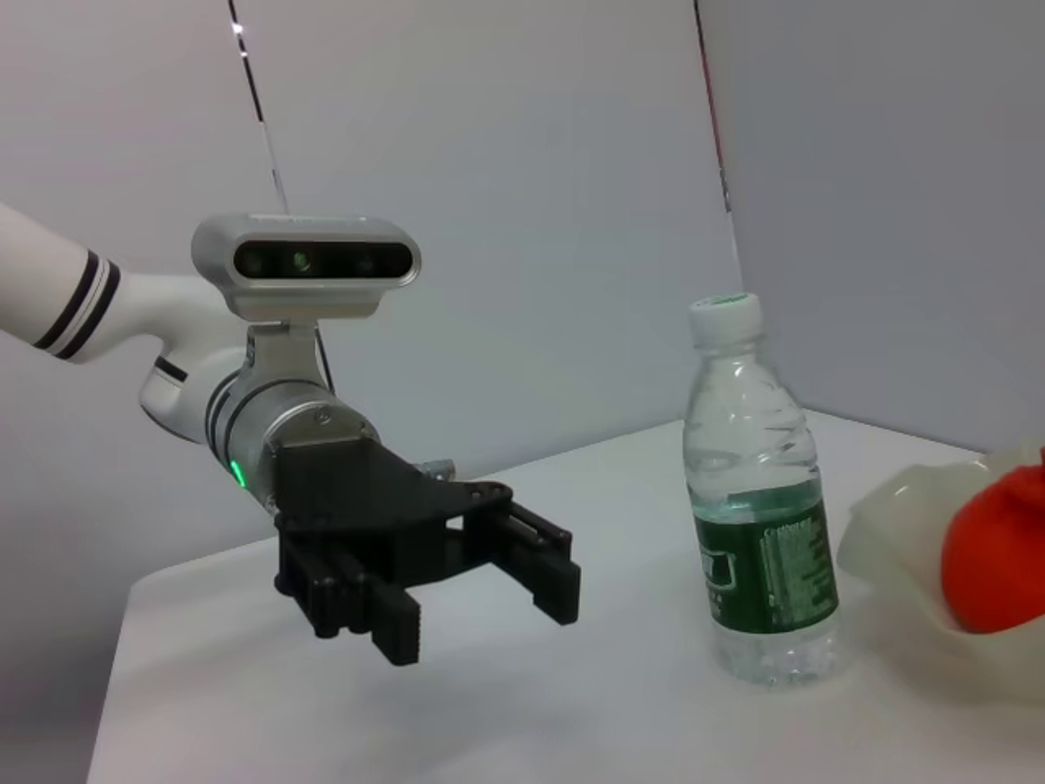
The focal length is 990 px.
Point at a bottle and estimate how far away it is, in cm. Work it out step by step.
Pixel: (748, 453)
Edge pixels: (723, 298), (788, 684)
Size in the image = √((788 - 723)² + (684 - 298)²) = 391 px
True size ≈ 17.8 cm
Distance from the camera = focal length × true size / size in the image = 990 × 17.8 / 391 = 45.1 cm
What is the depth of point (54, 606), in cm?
79.1
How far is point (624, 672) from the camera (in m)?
0.494
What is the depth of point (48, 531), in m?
0.780
